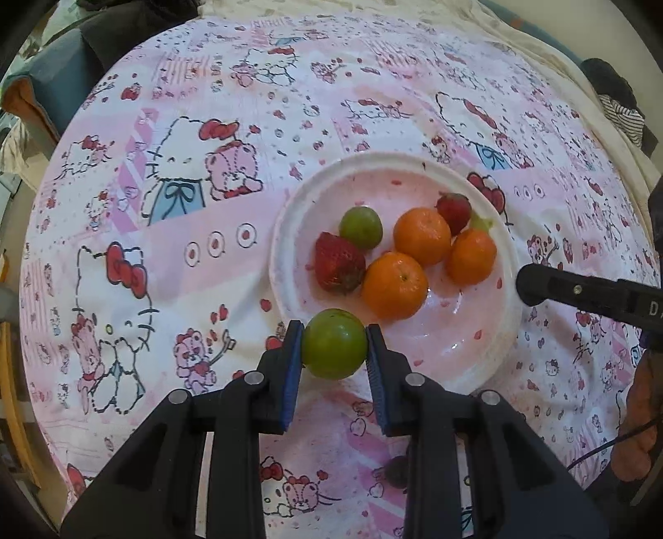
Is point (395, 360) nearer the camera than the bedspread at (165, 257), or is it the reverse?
Point (395, 360)
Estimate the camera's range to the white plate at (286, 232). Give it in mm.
167 mm
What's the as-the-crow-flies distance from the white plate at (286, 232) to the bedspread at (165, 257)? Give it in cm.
9.5 cm
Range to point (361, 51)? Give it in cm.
29.7 cm
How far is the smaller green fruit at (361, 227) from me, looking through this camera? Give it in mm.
173 mm
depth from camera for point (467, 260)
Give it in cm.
16.5 cm
